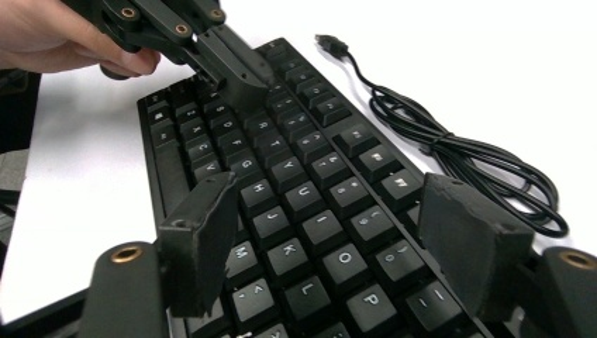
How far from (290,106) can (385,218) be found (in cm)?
9.4

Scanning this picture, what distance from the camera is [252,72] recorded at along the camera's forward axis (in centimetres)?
15.4

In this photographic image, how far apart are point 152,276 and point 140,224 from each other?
0.449 feet

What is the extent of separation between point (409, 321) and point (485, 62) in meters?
0.20

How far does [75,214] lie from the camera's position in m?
0.19

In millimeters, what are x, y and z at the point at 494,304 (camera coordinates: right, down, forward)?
(44, 30, 67)

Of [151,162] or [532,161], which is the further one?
[151,162]

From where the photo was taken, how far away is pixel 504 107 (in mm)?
187

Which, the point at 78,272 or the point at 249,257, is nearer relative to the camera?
the point at 249,257

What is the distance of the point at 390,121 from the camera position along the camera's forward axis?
18.4cm

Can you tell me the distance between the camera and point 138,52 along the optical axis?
0.547 feet

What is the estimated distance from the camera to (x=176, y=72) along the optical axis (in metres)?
0.28

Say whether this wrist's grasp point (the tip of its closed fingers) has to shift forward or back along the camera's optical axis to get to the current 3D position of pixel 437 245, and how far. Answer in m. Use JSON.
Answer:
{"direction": "back", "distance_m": 0.026}

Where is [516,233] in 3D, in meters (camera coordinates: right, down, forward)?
(0.045, 0.013, 0.063)

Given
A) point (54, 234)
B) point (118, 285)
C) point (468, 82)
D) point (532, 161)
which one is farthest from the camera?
point (468, 82)

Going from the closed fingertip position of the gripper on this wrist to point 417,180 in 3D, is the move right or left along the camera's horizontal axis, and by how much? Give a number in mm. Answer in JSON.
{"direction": "right", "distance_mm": 45}

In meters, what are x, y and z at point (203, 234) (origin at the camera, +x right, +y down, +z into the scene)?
(-0.020, 0.014, 0.065)

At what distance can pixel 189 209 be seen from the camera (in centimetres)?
6.9

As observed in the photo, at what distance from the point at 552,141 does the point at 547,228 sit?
6.7 centimetres

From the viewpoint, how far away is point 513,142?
6.66 inches

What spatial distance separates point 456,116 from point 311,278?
0.14 m

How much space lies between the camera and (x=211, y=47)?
15.0cm

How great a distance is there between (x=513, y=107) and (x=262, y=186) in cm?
15.9

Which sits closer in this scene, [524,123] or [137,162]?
[524,123]

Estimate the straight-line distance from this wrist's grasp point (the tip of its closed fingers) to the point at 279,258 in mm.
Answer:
39

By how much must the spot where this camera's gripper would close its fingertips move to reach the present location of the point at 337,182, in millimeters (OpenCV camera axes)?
(10, 0, 39)

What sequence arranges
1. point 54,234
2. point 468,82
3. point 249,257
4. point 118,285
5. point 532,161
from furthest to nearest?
point 468,82 > point 54,234 > point 532,161 > point 249,257 > point 118,285
